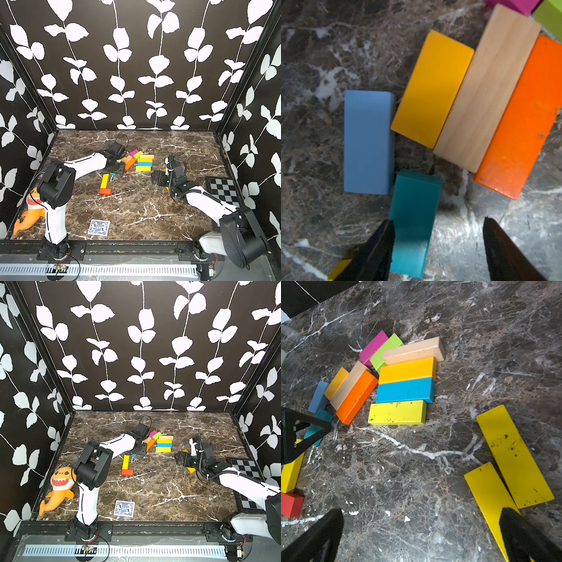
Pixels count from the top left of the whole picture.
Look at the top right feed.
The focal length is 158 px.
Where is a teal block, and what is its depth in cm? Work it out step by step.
Position in the image: (413, 213)
Opposite edges: (389, 219), (432, 228)
Size in pixels = √((432 − 389)² + (228 − 219)²) = 44 px
Physical size ≈ 2.8 cm
Distance = focal length × physical size ÷ size in pixels = 158 × 2.8 ÷ 44 = 10.1 cm
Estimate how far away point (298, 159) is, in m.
0.115
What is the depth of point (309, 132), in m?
0.113
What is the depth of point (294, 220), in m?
0.119
